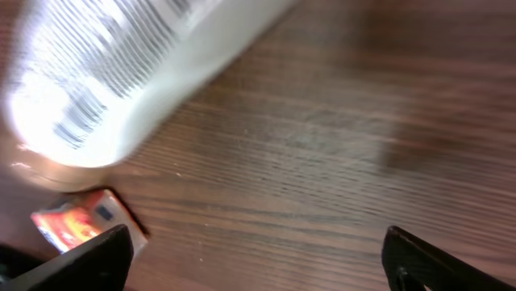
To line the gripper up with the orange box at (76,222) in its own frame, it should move 119 millimetres to the left and 48 millimetres down.
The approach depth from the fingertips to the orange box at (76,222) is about 63 millimetres.
